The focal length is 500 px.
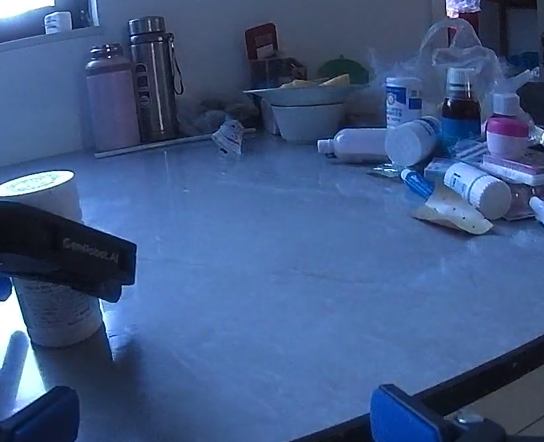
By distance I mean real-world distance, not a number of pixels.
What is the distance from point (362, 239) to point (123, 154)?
509 millimetres

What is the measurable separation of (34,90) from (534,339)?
2.775ft

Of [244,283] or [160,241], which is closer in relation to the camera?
[244,283]

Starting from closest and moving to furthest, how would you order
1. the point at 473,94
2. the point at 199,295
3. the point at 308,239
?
the point at 199,295 → the point at 308,239 → the point at 473,94

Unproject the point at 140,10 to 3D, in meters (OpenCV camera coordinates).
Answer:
(-0.234, -0.396, 0.838)

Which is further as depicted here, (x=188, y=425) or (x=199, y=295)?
(x=199, y=295)

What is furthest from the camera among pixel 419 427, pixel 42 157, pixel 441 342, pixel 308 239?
pixel 42 157

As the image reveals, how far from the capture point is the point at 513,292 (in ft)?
0.921

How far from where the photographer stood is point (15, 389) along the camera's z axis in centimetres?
20.8

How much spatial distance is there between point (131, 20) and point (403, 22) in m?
0.626

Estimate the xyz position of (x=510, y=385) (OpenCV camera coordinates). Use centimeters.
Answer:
(12.4, 8.0, 22.3)

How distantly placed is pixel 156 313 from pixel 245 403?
0.321 ft

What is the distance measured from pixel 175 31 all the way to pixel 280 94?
0.308 metres

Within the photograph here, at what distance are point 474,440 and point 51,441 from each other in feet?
0.307

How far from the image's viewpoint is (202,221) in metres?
0.427

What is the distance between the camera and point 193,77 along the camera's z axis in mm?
914

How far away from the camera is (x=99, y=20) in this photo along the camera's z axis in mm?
813

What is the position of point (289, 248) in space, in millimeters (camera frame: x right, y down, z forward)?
(13, 20, 360)

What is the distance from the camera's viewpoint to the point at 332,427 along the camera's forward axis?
0.185 meters

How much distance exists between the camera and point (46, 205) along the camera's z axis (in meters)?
0.226

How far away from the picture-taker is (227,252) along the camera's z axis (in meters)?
0.359

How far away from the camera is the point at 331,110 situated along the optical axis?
0.709 meters

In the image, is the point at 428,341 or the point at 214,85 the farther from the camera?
the point at 214,85
